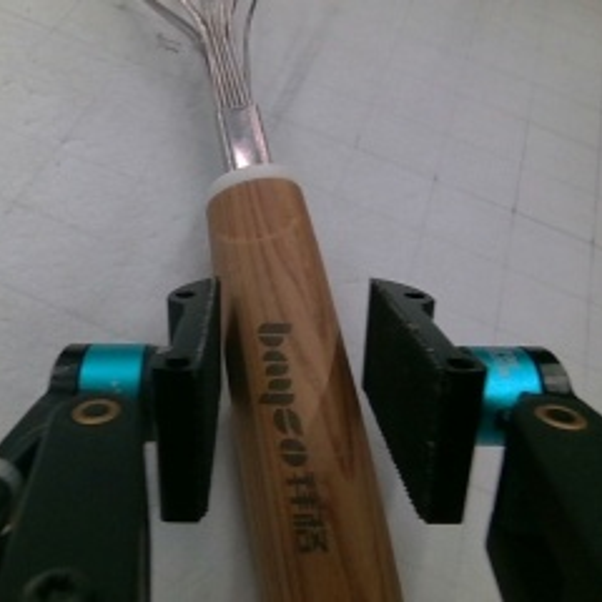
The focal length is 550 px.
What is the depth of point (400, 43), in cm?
18.4
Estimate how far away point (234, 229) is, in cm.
9.7
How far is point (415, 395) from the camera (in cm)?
7.9
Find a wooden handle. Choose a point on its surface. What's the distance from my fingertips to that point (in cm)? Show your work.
Where the fingertips would meet: pixel (289, 337), depth ≈ 11.4 cm
Wooden handle: pixel (314, 507), depth ≈ 7.7 cm
Ahead = object depth - fingertip depth = 7.7 - 11.4 = -3.7 cm
Right of the fingertips ≈ 0.1 cm
Down from the fingertips ≈ 2.2 cm
Straight-line distance = sqrt(ahead^2 + right^2 + down^2) = sqrt((-3.7)^2 + 0.1^2 + 2.2^2) = 4.3 cm
